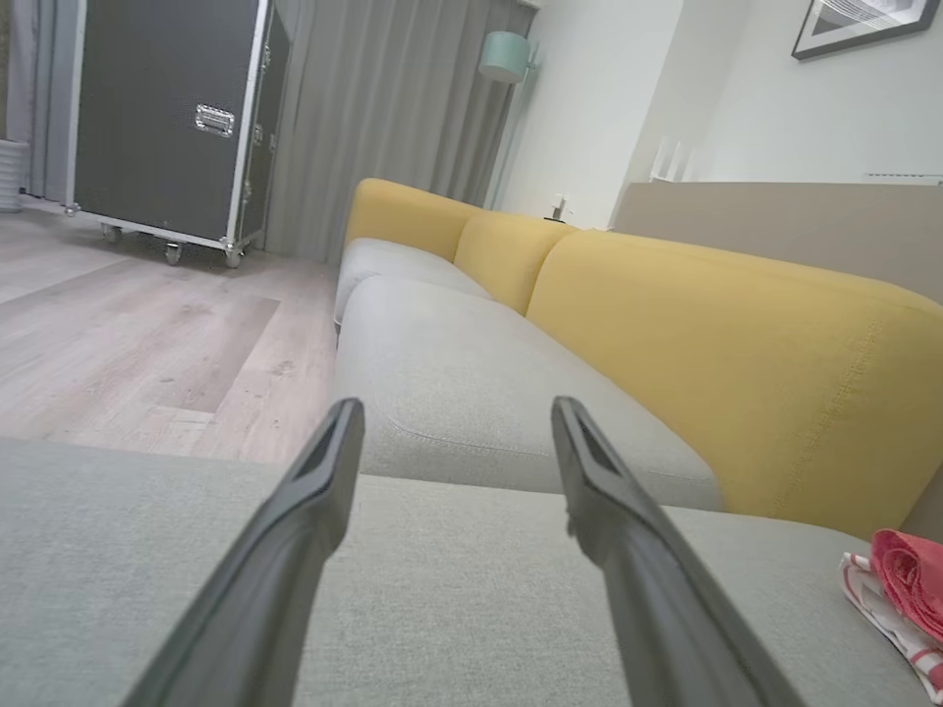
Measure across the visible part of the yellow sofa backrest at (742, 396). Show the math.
Actual size ≈ 42.7 cm
Endpoints: (723, 497), (770, 260)
Size in the image = sqrt((770 - 723)^2 + (497 - 260)^2) = 242 px
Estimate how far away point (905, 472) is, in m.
0.701
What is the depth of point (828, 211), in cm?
102.6
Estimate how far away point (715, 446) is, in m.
0.803
